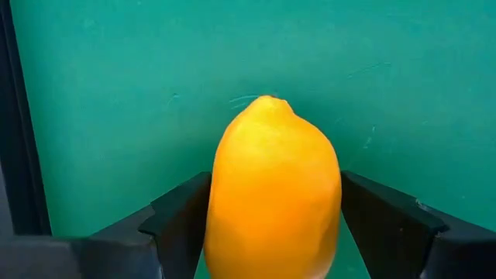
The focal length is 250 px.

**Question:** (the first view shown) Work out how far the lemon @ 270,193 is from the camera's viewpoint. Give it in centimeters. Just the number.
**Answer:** 7.9

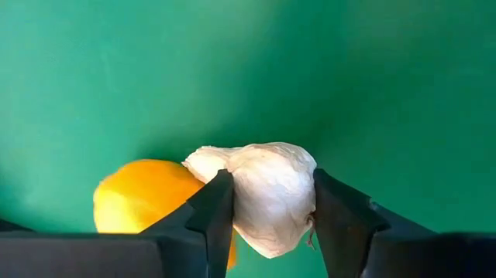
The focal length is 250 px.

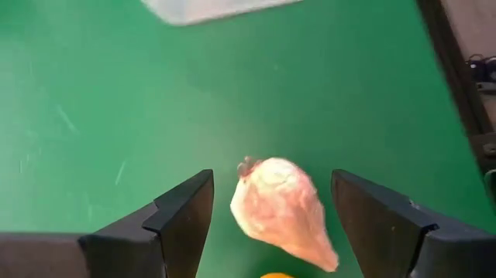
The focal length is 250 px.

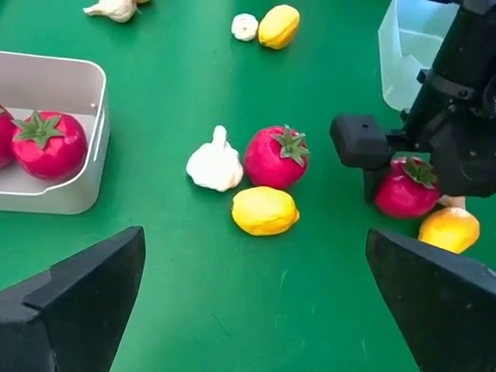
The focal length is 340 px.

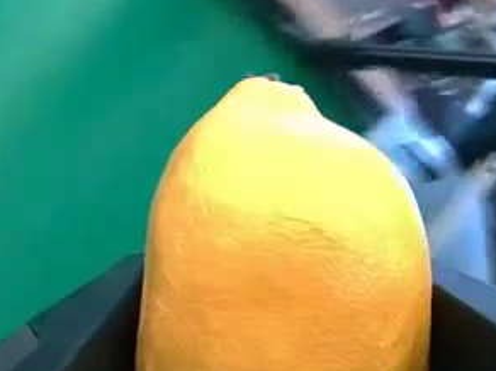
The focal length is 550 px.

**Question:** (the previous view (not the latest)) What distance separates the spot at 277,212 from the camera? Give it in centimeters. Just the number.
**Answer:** 33.2

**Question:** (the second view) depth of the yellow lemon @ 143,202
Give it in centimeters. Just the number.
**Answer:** 10.8

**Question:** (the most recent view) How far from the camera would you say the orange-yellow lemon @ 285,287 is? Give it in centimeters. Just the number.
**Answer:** 7.4

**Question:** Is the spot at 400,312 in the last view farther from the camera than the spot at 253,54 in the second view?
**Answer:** no

